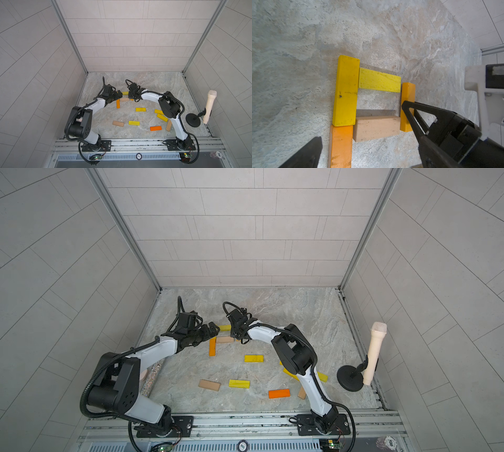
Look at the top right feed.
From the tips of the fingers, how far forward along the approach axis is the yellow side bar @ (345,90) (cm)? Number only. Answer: 5.6
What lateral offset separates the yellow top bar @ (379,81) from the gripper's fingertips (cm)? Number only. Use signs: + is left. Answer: -1.5
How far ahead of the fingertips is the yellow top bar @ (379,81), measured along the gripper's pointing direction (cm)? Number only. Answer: 8.7
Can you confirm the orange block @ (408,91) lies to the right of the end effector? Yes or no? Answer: Yes
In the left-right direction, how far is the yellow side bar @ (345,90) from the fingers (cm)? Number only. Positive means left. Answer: +3.3
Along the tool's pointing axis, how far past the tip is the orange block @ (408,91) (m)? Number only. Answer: 0.110
